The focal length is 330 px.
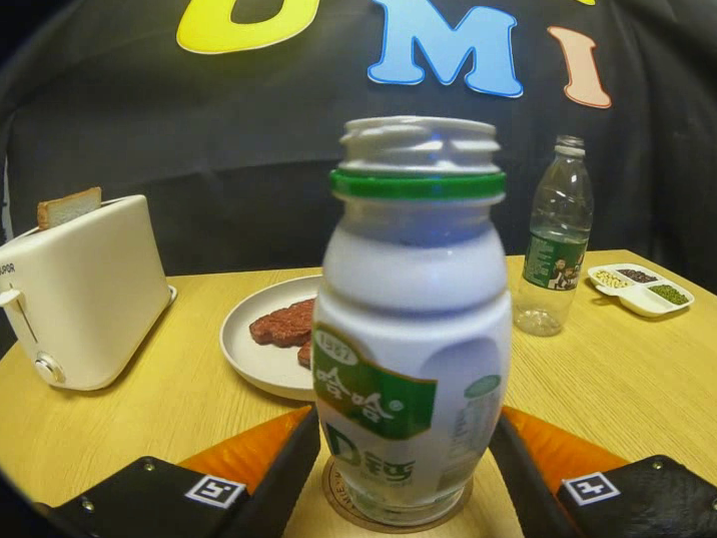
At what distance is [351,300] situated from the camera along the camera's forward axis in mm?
72

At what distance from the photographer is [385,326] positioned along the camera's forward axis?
0.068 metres

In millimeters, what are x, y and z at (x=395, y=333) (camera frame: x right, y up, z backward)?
(7, -15, -67)

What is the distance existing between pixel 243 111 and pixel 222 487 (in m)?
0.540

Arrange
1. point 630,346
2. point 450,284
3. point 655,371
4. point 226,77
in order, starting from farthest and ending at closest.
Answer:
point 226,77 > point 630,346 > point 655,371 > point 450,284

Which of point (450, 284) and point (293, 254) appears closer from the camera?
point (450, 284)

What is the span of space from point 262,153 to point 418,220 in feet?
1.598

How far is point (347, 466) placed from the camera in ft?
0.313

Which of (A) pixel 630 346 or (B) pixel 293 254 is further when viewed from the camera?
(B) pixel 293 254

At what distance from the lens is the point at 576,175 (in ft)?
0.781

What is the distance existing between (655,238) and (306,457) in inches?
42.77

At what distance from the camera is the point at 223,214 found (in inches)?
19.54

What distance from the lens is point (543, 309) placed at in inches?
11.08

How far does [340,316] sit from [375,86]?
0.539 meters

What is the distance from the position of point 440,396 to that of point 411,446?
0.074 ft

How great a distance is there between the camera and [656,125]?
1.817 ft

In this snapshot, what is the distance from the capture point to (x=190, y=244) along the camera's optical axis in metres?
0.500

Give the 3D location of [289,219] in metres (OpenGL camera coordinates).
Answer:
(-0.113, 0.091, -0.523)

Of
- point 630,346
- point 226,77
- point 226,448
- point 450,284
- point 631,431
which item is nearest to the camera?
point 450,284

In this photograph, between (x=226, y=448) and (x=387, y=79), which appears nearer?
(x=226, y=448)

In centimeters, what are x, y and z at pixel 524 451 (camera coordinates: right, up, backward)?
(5.6, -7.4, -8.7)

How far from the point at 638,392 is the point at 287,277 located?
1.459 feet

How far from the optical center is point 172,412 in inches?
8.31
